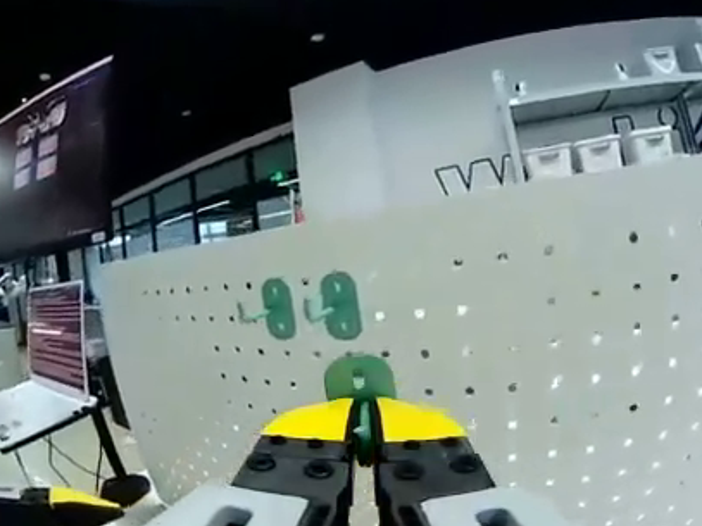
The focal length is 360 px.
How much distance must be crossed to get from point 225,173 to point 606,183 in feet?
14.35

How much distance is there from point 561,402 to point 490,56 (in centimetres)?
289.5

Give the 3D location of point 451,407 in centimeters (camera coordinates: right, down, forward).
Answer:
(6.1, 9.1, 20.9)

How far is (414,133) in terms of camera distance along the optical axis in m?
2.68

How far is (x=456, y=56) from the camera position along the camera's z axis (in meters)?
2.46

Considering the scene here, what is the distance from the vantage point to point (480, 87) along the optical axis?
241.1cm

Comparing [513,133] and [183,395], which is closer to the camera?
[183,395]

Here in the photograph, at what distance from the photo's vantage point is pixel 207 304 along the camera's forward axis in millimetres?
293

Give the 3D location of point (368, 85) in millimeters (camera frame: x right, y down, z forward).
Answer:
(138, -1432, 2700)

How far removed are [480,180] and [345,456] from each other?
2675 millimetres

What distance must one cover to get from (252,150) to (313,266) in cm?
399.7

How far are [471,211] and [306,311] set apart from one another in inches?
4.84

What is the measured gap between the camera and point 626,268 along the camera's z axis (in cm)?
15.6

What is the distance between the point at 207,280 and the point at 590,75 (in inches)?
113.70

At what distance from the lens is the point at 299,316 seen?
0.822ft

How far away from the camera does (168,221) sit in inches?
181.09

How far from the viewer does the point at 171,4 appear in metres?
1.71

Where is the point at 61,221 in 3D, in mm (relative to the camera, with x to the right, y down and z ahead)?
(-529, -61, 508)

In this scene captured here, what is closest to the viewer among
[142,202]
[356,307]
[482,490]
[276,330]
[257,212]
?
[482,490]

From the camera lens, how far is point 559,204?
0.17 meters

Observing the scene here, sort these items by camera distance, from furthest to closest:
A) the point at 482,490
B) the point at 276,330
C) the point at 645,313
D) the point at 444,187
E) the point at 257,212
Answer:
1. the point at 257,212
2. the point at 444,187
3. the point at 276,330
4. the point at 645,313
5. the point at 482,490

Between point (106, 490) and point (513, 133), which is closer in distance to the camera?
point (106, 490)

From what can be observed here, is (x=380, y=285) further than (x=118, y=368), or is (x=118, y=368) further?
(x=118, y=368)
